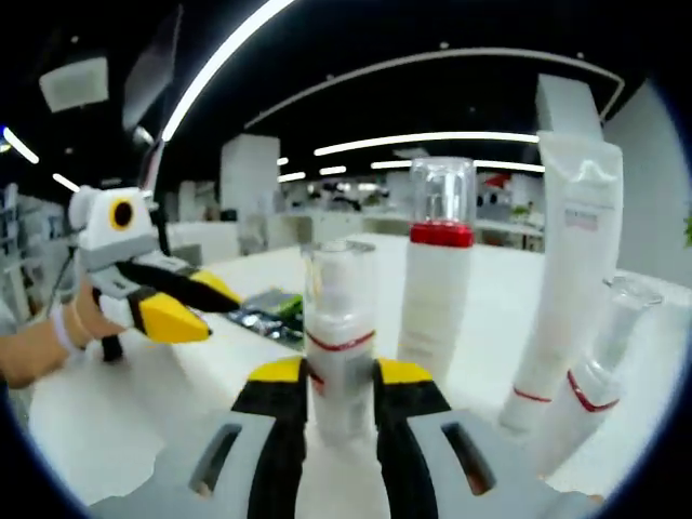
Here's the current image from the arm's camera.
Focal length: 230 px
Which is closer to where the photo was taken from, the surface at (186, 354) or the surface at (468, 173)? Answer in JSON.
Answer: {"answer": "surface at (468, 173)"}
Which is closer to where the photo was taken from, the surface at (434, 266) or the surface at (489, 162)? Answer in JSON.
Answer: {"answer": "surface at (434, 266)"}
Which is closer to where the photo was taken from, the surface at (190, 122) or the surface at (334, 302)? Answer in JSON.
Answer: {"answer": "surface at (334, 302)"}
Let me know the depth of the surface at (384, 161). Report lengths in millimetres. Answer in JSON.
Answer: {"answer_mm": 4865}
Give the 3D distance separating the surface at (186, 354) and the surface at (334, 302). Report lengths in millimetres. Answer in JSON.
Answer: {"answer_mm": 209}
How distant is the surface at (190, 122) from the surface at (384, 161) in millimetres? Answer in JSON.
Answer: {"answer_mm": 4279}
